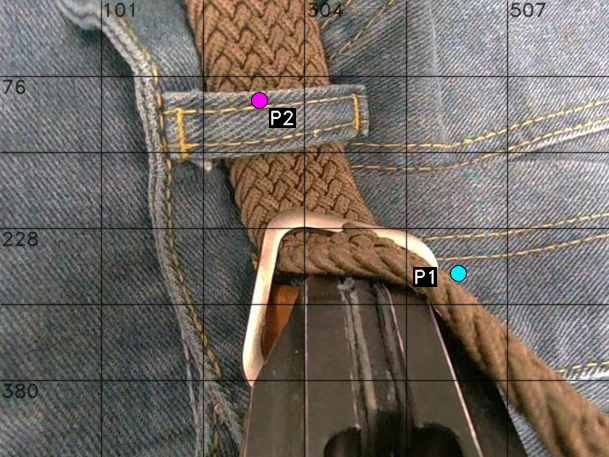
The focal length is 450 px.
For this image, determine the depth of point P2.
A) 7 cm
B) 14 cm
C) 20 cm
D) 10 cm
D
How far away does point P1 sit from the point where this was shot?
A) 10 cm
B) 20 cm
A
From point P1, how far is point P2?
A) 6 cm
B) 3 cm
A
